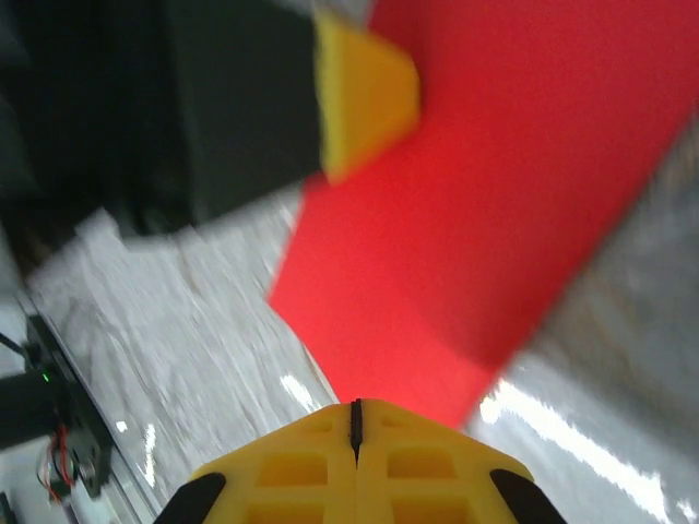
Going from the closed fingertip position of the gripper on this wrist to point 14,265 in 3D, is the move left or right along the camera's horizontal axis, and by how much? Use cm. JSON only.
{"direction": "left", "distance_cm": 6.3}

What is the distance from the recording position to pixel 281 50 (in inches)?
3.60

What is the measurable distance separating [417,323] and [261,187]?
0.212ft

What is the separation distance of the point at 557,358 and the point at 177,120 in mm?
108

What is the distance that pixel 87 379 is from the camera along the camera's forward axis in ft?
1.162

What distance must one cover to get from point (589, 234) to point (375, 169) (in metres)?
0.065

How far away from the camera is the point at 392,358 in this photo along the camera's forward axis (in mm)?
142

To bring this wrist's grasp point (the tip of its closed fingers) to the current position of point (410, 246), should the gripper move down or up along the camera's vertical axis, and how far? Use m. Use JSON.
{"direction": "up", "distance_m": 0.040}

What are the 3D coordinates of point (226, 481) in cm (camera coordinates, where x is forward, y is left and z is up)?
(6.2, 1.8, -3.2)

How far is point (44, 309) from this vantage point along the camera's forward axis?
1.383 ft

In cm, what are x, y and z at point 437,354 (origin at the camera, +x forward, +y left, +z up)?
(13.0, -2.6, -2.8)

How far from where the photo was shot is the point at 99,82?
0.299ft

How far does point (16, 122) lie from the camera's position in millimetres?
69

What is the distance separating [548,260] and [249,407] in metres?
0.152

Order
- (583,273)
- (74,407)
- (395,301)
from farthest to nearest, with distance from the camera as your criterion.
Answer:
(74,407), (395,301), (583,273)

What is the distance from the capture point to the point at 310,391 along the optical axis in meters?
0.170

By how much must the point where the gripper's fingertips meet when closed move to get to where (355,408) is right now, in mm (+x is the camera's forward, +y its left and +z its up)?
(-8, 0, 6)

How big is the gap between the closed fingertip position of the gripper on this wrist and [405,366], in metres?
0.048

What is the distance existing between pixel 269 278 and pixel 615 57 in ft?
0.451

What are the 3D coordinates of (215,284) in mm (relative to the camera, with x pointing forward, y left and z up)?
(208, 66, -11)

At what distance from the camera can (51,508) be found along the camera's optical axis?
430 millimetres

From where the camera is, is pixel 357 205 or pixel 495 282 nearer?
pixel 495 282

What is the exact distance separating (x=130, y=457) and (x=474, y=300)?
11.90 inches

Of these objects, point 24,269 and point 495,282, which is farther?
point 495,282

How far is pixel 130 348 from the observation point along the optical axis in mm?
287

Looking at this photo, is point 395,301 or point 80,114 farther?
point 395,301

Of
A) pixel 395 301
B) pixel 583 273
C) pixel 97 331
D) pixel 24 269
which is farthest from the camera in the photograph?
pixel 97 331
